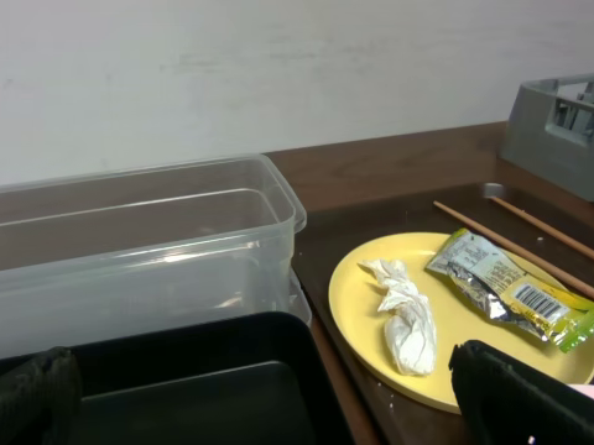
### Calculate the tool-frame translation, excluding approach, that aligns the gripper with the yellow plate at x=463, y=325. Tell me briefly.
It's 0.154 m right and 0.132 m down.

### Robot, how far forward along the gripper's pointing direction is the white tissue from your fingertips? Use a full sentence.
To be level with the white tissue, the gripper must still advance 0.139 m.

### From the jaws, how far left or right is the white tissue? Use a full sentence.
The horizontal offset in the image from the tool tip to the white tissue is 0.101 m right.

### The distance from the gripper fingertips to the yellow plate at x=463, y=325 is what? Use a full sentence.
From the end effector fingertips to the yellow plate it is 0.265 m.

